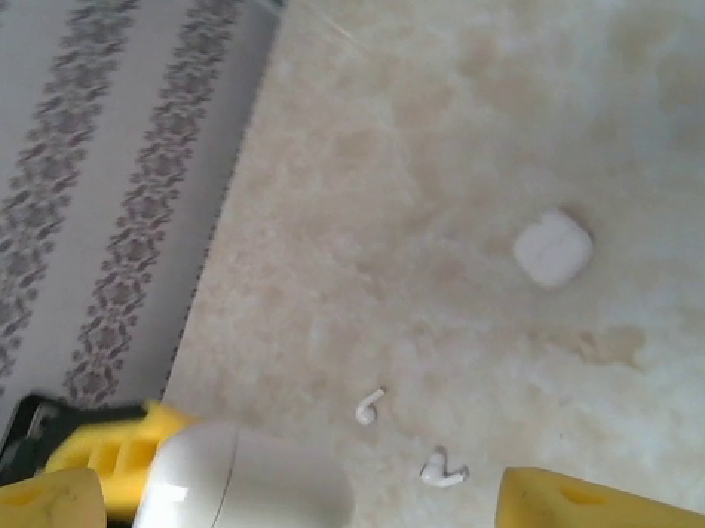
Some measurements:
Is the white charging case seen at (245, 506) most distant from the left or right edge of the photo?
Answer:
Right
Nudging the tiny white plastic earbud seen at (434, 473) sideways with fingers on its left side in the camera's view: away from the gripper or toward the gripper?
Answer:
Away from the gripper
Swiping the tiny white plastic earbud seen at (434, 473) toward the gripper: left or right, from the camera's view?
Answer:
Left
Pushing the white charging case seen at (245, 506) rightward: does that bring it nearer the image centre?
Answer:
Yes
